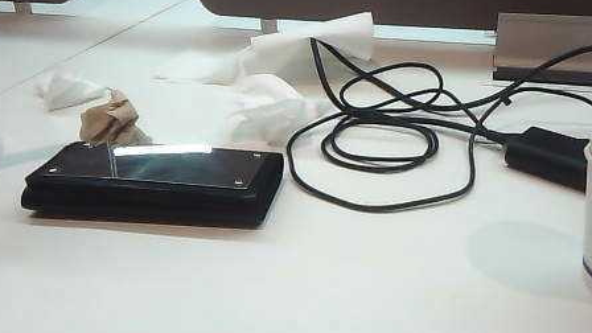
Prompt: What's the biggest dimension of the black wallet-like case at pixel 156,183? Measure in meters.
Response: Around 0.180 meters, longest side.

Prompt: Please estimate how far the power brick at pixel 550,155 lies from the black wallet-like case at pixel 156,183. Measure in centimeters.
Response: ~30.4 centimeters

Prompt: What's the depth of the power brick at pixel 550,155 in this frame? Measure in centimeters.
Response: Looks like 48.2 centimeters.

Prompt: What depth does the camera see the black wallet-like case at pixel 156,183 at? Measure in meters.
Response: About 0.429 meters.

